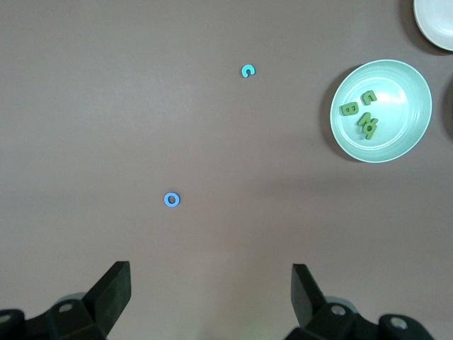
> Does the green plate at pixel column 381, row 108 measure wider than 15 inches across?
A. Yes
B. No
B
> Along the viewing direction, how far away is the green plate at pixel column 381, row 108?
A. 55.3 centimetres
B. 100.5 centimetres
A
